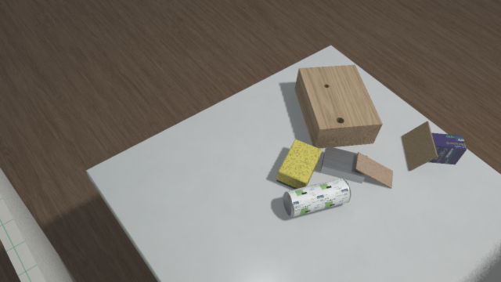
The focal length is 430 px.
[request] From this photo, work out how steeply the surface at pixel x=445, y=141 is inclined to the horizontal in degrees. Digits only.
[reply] 0
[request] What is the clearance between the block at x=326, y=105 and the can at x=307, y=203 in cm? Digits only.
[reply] 11
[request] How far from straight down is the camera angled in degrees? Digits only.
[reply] 39
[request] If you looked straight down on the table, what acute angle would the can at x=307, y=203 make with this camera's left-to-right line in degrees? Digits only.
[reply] 18
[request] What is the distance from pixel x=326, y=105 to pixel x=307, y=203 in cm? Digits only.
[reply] 26
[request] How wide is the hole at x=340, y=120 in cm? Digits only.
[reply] 2
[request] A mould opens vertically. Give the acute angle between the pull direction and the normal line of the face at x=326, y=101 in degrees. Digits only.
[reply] 0
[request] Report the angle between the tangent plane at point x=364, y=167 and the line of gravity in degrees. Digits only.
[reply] 69
